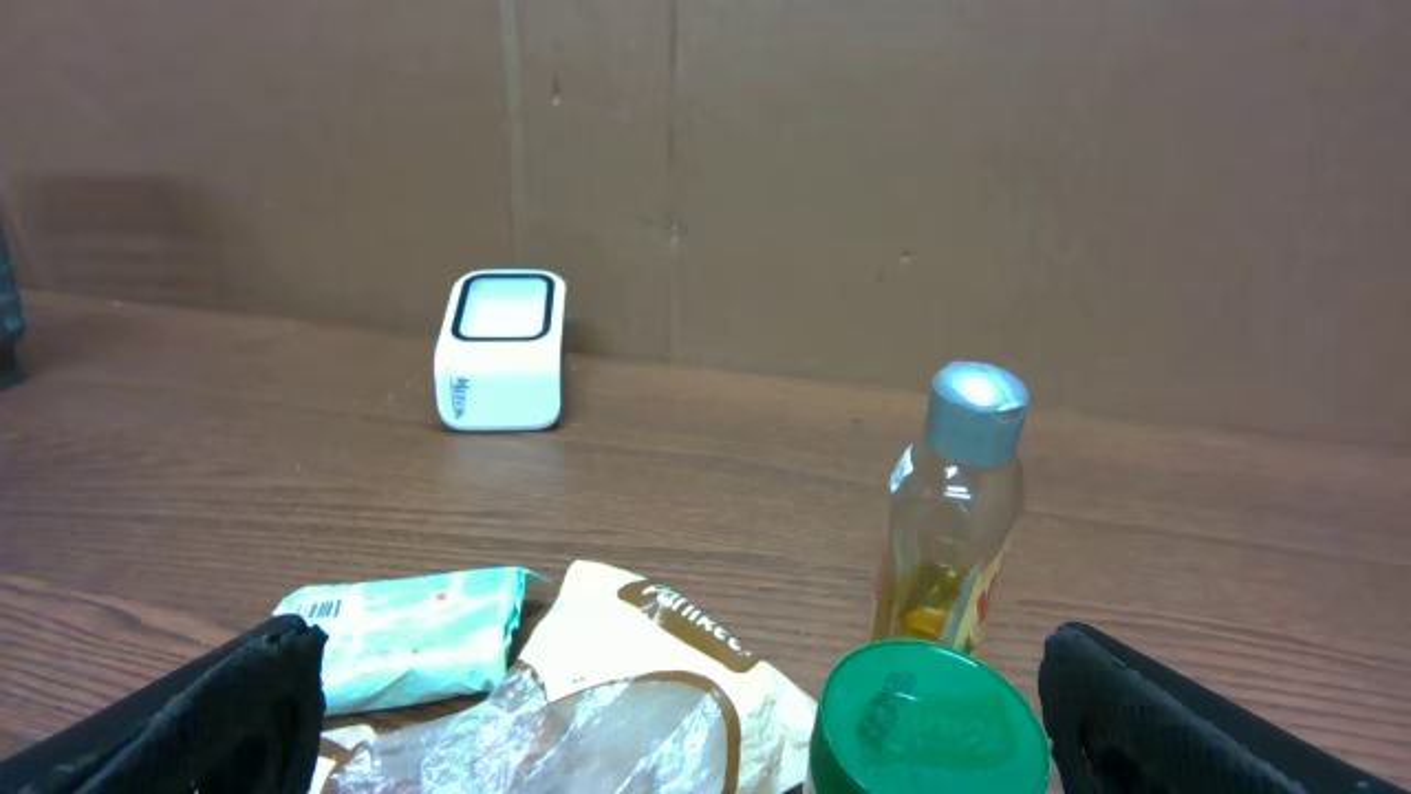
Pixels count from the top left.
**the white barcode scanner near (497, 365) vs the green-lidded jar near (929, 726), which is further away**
Looks like the white barcode scanner.

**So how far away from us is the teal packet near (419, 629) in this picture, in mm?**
Approximately 312 mm.

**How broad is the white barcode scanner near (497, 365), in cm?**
Around 8.9 cm, I'd say.

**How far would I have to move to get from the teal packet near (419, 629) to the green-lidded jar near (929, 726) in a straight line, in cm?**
I get 21.6 cm.

